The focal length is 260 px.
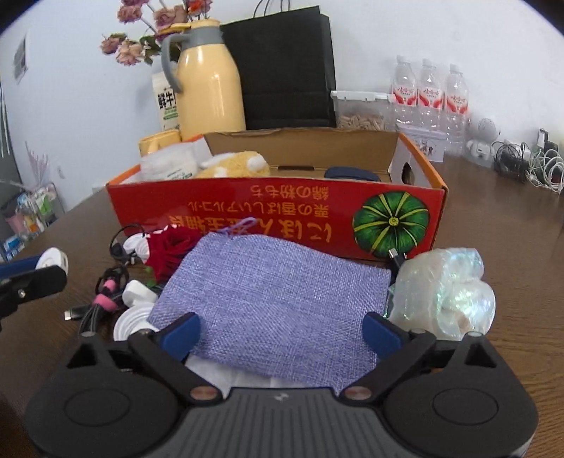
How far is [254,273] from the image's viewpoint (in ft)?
0.56

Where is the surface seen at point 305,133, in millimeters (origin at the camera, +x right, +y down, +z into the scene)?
(35, -182, 367)

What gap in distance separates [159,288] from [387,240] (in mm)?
176

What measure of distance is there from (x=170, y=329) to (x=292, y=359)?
64 mm

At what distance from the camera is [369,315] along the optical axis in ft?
0.39

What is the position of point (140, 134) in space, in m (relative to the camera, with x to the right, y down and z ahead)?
(-0.527, -0.447, 0.801)

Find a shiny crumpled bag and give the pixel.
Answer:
(448, 289)

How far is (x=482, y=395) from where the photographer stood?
43mm

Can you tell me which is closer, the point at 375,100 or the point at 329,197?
the point at 329,197

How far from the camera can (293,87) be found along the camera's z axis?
18.68 inches

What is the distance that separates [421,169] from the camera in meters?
0.22

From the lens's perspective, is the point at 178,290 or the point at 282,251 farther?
the point at 282,251

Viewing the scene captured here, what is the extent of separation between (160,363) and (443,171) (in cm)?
50.0

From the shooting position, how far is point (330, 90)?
1.550 feet

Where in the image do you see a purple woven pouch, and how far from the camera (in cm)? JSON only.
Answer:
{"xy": [275, 299], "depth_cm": 15.7}

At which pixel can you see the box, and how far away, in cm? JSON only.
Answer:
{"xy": [275, 215], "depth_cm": 20.5}

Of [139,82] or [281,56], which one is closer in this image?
[281,56]

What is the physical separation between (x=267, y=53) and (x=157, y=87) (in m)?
0.27

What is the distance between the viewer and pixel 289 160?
1.317 feet

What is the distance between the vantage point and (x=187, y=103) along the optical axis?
0.42m
